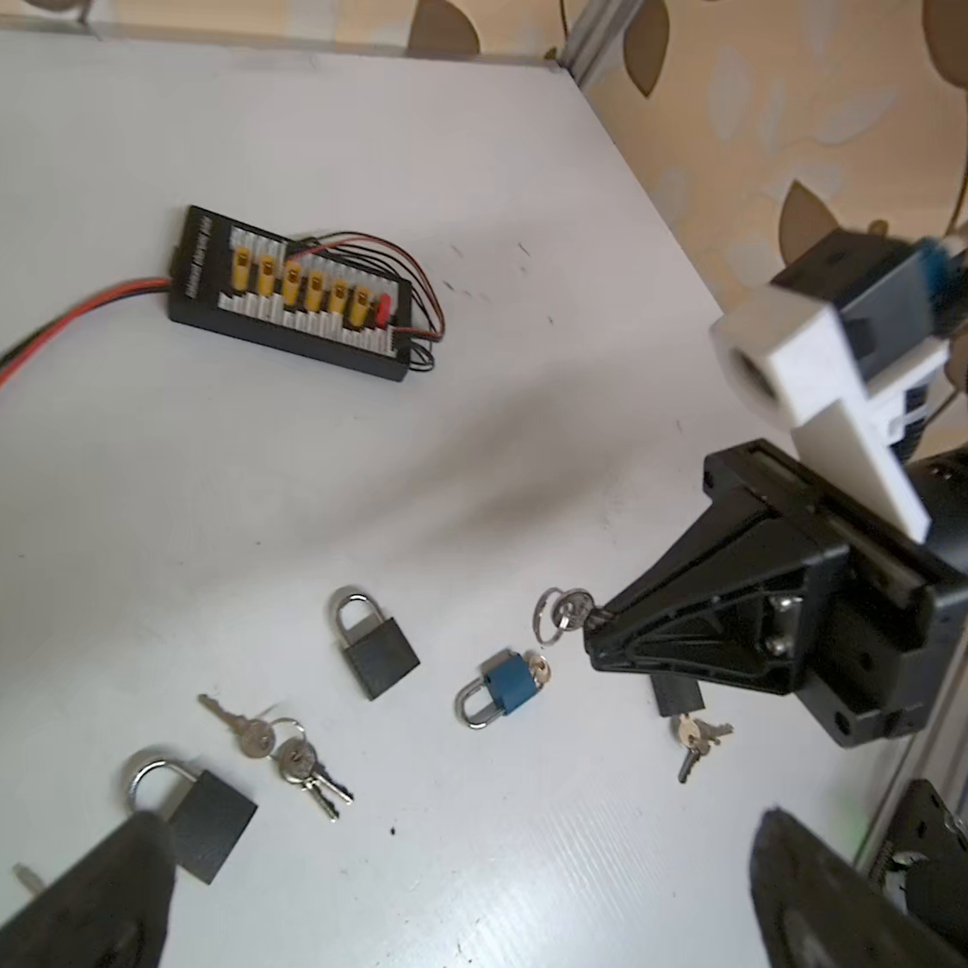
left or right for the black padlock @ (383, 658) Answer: left
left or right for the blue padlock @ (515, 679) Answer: right
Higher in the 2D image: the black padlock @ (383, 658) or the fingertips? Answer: The black padlock @ (383, 658)
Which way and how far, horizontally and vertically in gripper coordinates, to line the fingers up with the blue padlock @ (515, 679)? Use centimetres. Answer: right by 3.2, then down by 13.8
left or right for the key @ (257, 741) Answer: left
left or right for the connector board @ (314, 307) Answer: left
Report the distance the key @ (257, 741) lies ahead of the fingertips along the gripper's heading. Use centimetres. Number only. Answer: 13.4
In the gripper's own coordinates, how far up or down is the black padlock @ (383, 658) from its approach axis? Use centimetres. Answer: down by 10.7
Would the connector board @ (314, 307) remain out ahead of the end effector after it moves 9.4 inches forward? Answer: Yes
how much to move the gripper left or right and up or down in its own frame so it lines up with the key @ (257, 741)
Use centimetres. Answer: left by 9.4, then down by 11.8
